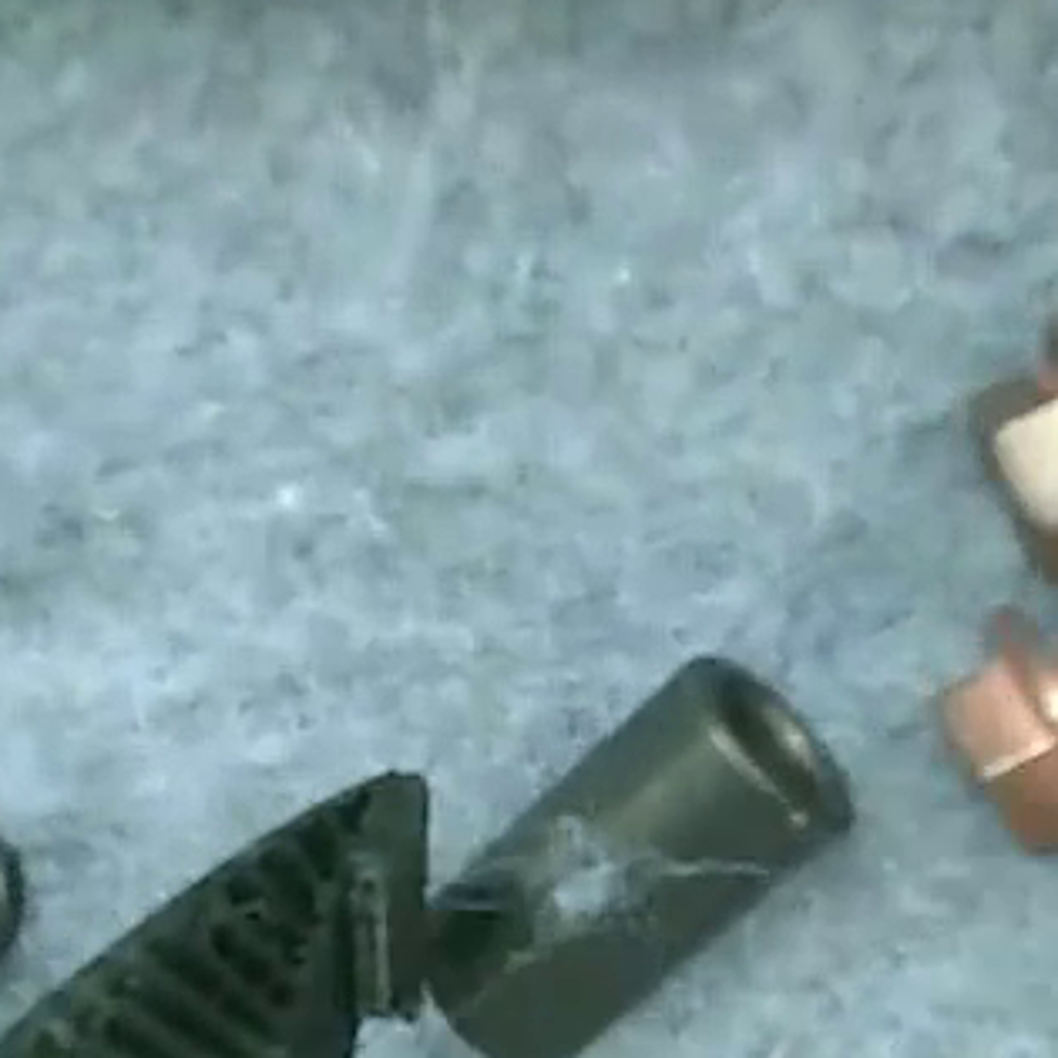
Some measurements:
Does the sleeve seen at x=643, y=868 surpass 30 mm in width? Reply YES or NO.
NO.
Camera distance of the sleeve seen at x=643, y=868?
Approximately 12 cm.
